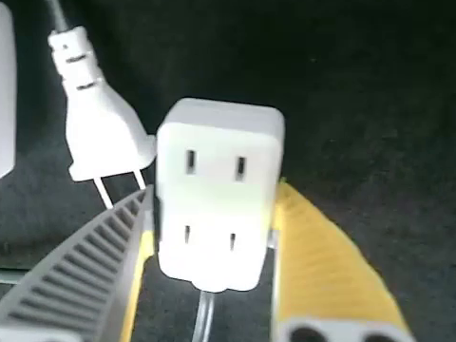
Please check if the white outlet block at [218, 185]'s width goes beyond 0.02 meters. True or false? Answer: True
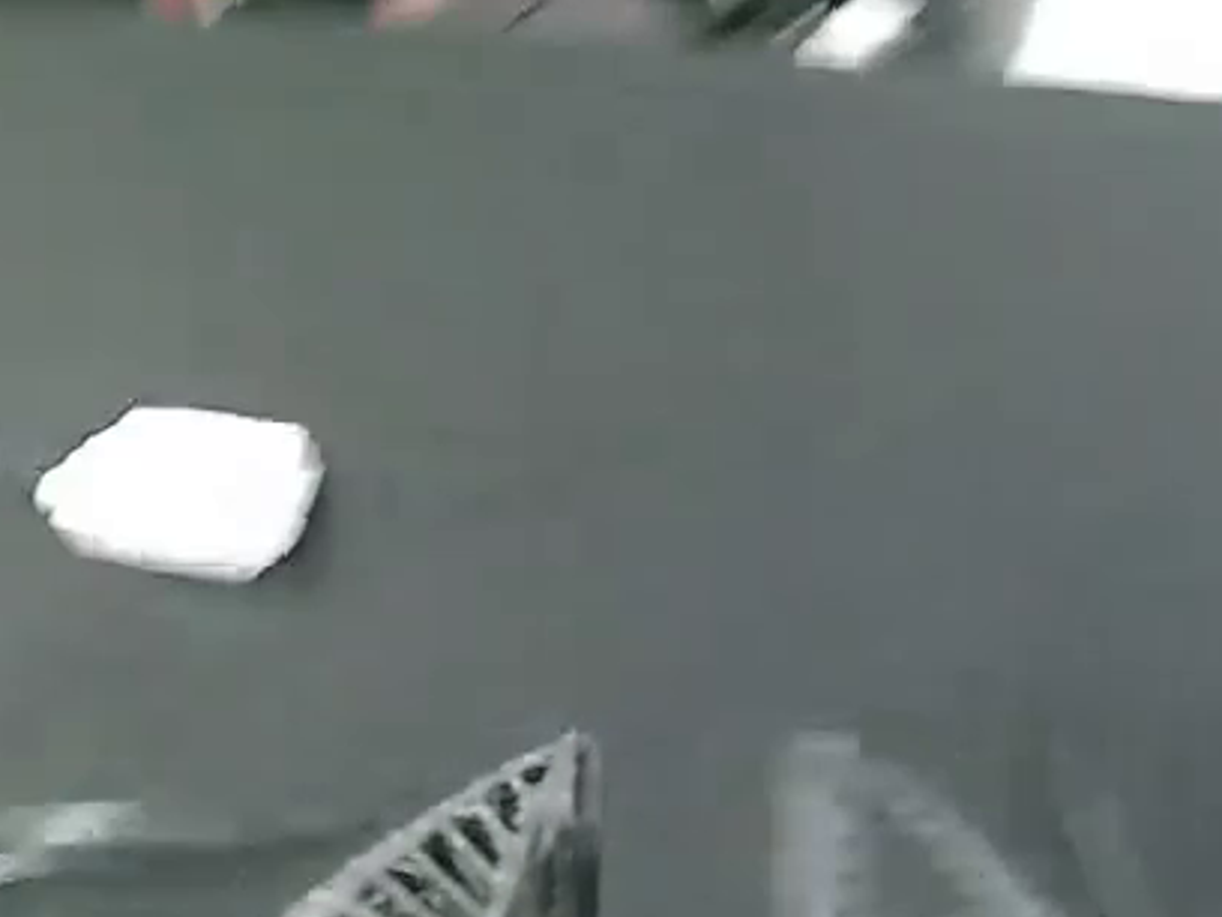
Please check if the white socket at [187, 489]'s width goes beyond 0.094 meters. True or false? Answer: False
